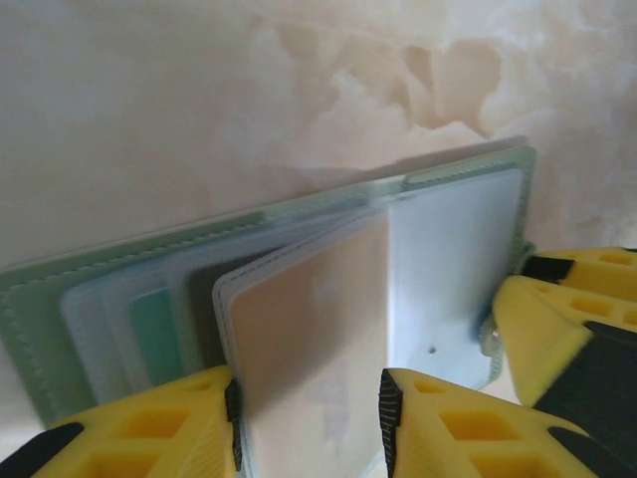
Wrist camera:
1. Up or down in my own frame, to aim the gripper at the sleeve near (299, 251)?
In the gripper's frame, pointing straight at the sleeve near (299, 251) requires the gripper to move up.
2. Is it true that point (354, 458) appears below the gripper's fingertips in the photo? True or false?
True.
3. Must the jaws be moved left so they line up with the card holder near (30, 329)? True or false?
True
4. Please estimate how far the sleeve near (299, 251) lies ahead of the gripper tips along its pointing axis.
In the gripper's forward direction, the gap from the tips to the sleeve near (299, 251) measures 17 mm.
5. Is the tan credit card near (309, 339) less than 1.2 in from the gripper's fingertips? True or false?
True
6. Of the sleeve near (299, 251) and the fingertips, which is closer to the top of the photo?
The sleeve near (299, 251) is nearer the top of the photo than the fingertips.
